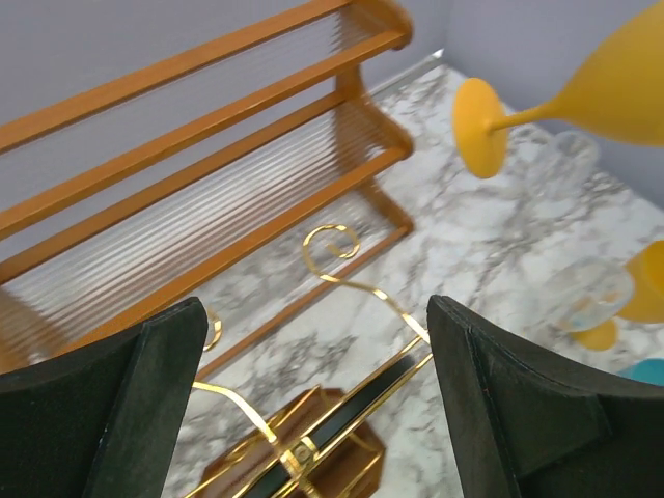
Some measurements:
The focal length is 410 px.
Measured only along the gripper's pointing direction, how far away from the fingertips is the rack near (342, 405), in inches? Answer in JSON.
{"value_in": 0.2}
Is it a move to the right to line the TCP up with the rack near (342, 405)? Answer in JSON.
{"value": true}
